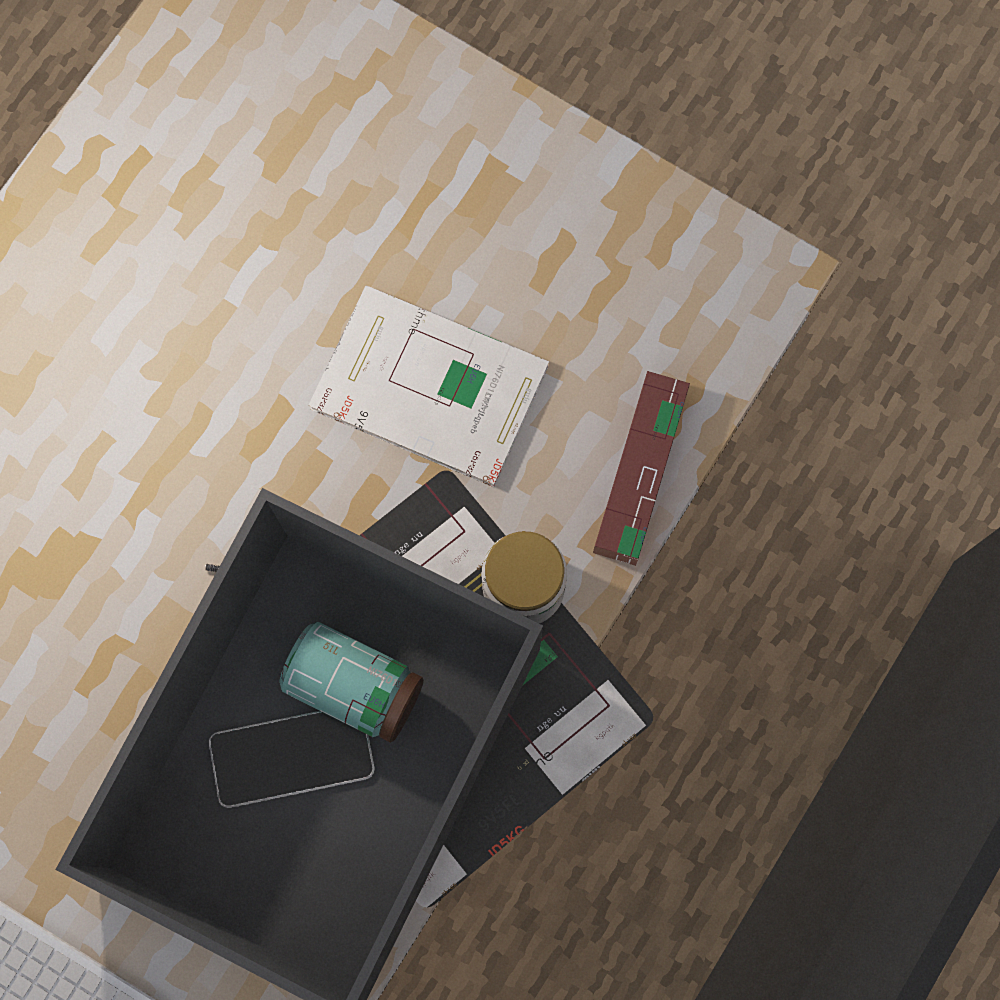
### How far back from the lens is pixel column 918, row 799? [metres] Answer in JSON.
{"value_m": 1.78}

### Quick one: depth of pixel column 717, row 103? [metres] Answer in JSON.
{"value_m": 2.78}

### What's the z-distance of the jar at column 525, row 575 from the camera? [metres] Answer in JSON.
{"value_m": 1.72}

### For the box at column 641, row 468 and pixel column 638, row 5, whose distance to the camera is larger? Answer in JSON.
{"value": "pixel column 638, row 5"}

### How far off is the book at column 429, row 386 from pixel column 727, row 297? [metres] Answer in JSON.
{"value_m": 0.34}

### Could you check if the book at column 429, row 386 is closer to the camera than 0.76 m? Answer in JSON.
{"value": false}

